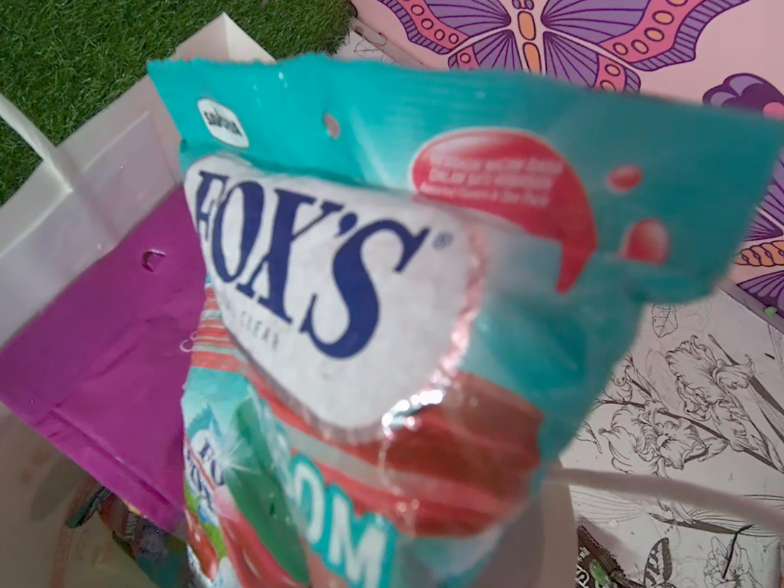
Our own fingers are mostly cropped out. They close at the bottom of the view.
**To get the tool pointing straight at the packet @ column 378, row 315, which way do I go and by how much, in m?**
right by 0.001, up by 0.057

